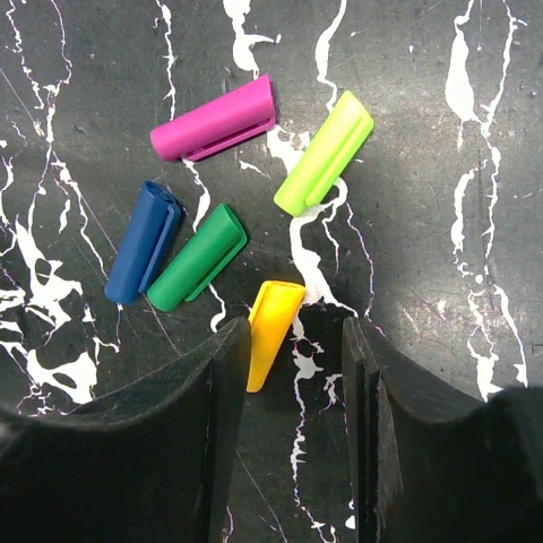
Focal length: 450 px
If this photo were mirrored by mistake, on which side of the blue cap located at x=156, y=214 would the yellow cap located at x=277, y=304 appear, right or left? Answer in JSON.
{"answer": "left"}

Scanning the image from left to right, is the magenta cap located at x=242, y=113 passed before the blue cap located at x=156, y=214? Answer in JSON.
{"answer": "no"}

